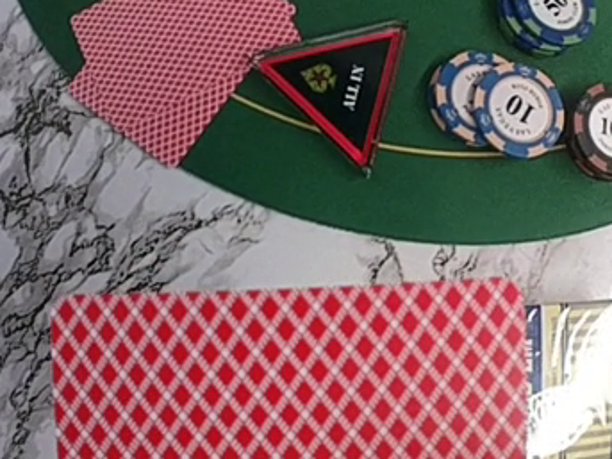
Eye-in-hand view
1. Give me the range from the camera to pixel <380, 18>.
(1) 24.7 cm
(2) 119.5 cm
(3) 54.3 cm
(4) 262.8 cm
(1) 24.7 cm
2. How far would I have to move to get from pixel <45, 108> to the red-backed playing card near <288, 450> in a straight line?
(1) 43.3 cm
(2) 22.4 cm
(2) 22.4 cm
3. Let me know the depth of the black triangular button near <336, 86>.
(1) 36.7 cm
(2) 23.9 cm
(2) 23.9 cm
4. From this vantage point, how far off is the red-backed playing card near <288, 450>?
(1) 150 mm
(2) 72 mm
(2) 72 mm
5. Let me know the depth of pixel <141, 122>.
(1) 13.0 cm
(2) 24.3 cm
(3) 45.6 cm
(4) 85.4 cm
(2) 24.3 cm
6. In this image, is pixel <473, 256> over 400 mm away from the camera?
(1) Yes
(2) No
(2) No
